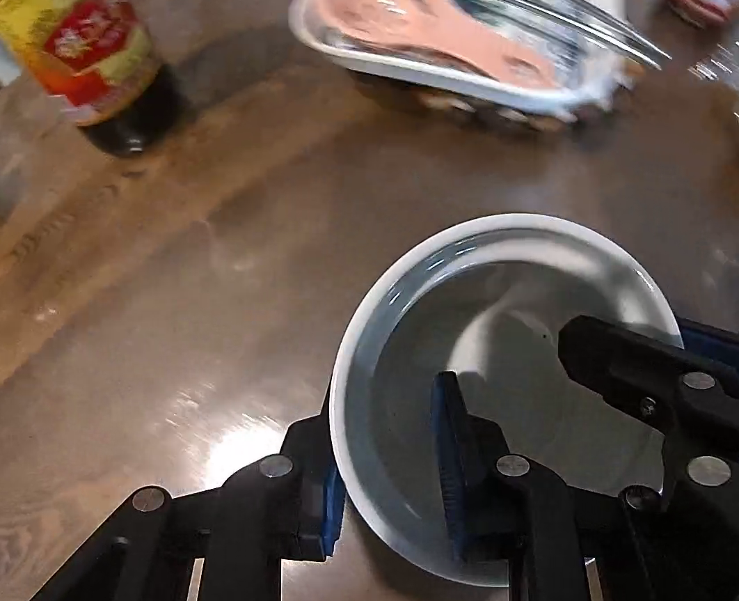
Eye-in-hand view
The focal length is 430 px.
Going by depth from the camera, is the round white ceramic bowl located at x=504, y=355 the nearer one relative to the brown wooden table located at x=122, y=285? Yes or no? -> Yes
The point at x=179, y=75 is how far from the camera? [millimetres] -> 227 mm
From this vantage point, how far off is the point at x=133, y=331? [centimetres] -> 17.3 cm
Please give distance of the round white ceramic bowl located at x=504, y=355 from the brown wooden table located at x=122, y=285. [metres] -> 0.171 m
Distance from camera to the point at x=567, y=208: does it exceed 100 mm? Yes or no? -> Yes
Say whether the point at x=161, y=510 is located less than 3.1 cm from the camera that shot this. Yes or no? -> No
